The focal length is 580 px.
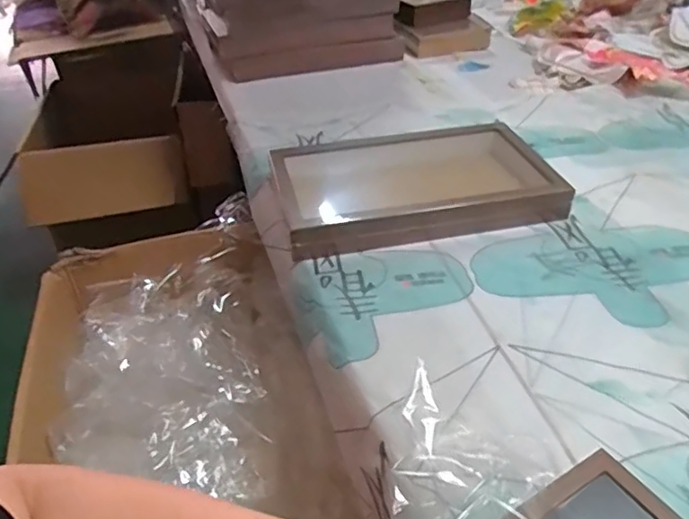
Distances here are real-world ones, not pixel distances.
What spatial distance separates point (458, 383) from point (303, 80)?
777 millimetres

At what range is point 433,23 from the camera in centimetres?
124.1

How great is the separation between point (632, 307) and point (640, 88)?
616 mm

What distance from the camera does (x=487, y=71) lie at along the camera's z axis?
1157 millimetres

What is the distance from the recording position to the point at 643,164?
2.769 feet

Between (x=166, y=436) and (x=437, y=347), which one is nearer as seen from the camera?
(x=437, y=347)

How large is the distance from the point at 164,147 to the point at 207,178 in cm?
12.3

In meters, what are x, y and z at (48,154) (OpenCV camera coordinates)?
(-0.752, -0.267, 1.465)

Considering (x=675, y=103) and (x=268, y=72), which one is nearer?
(x=675, y=103)

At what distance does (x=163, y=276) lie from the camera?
86.4cm

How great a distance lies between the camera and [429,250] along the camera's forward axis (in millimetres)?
676

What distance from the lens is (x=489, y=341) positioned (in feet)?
1.83

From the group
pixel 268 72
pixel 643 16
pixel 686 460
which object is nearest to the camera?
pixel 686 460

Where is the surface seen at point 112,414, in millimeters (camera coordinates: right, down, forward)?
(-284, 189, 703)

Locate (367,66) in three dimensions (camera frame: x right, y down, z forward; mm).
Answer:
(48, -400, 1192)

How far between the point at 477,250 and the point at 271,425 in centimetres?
34.2

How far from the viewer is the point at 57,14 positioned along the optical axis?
6.183ft

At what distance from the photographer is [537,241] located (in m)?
0.69

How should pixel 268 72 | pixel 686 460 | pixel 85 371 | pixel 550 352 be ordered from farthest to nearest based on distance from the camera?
pixel 268 72 → pixel 85 371 → pixel 550 352 → pixel 686 460

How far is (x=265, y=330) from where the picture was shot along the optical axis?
789mm

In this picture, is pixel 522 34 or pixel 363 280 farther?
pixel 522 34

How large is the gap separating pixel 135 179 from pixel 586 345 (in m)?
1.21

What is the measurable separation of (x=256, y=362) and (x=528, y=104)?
2.116 ft
